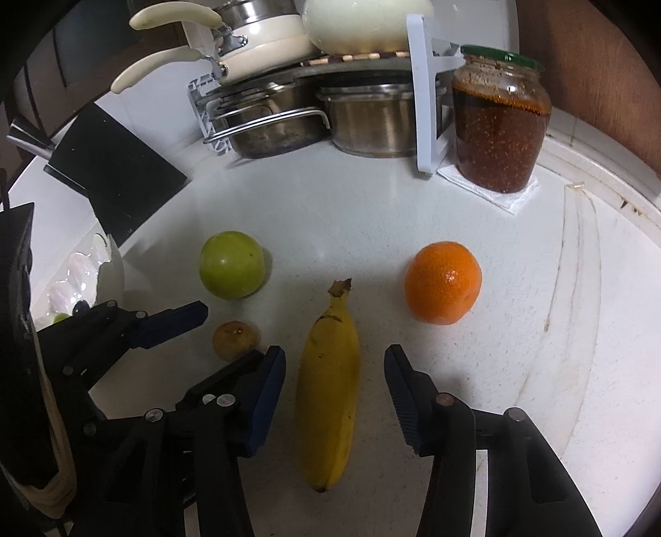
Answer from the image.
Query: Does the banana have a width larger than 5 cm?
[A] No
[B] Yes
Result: A
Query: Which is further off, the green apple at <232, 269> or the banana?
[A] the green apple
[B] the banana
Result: A
